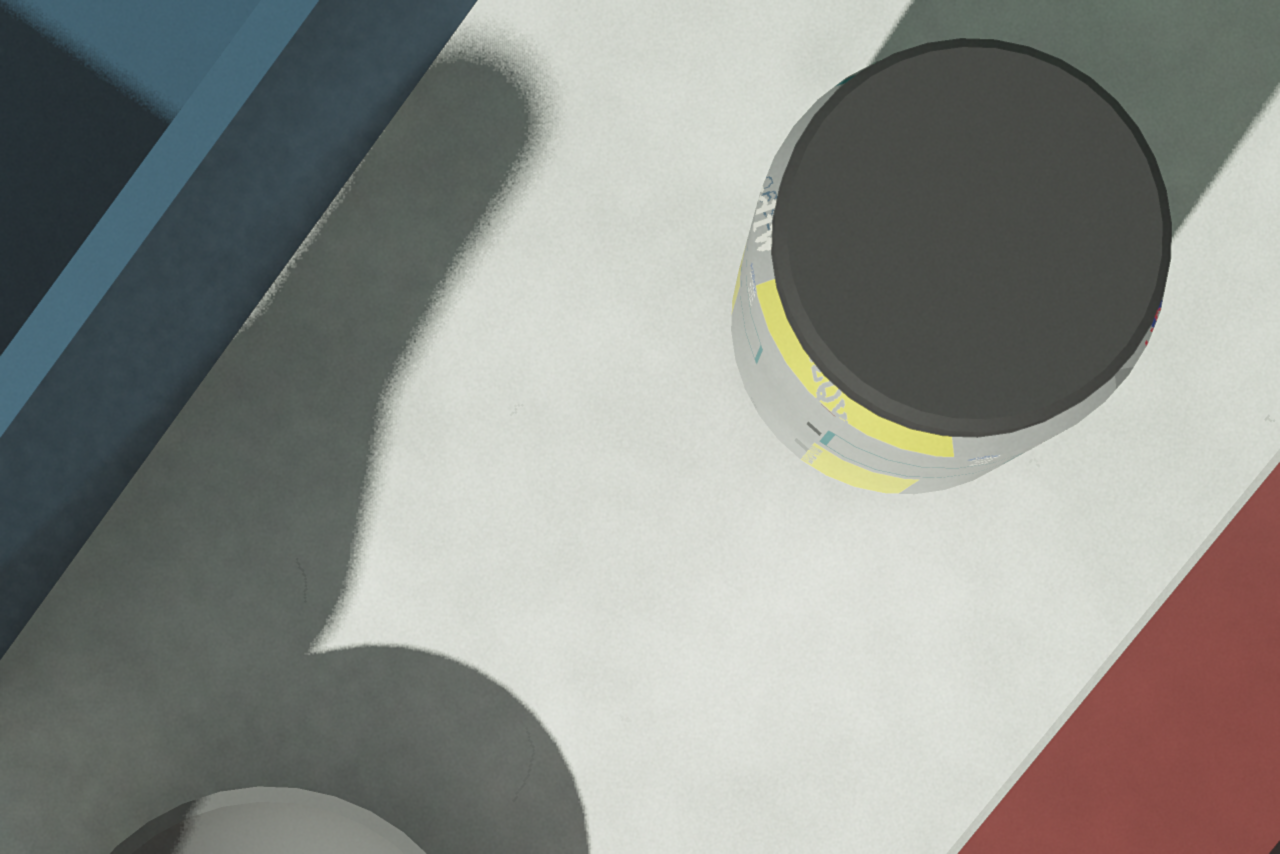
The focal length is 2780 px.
Q1. Length of the straight line joining the surface at column 582, row 842 and the jar at column 949, row 265?
(A) 33 centimeters (B) 9 centimeters (C) 61 centimeters (D) 18 centimeters
A1. D

Q2. Is the distance from the camera to the surface at column 428, row 259 greater than the distance to the surface at column 134, row 199?
(A) Yes (B) No
A2. A

Q3. What's nearer the camera in this picture, the jar at column 949, row 265 or the surface at column 582, row 842?
(A) the jar at column 949, row 265 (B) the surface at column 582, row 842
A3. A

Q4. Report the depth value at the surface at column 126, row 359.
(A) 52 centimeters (B) 15 centimeters (C) 27 centimeters
A4. A

Q5. If I'm looking through this camera, how far away is the surface at column 260, row 682?
(A) 36 centimeters (B) 59 centimeters (C) 96 centimeters
A5. B

Q6. Quick one: depth of the surface at column 355, row 819?
(A) 28 centimeters (B) 39 centimeters (C) 55 centimeters (D) 20 centimeters
A6. C

Q7. What's the straight distance from the surface at column 633, row 293 over to the surface at column 428, row 259?
(A) 7 centimeters (B) 3 centimeters (C) 2 centimeters (D) 4 centimeters
A7. D

Q8. How far back from the lens is the surface at column 633, row 293?
(A) 59 centimeters (B) 13 centimeters (C) 27 centimeters
A8. A

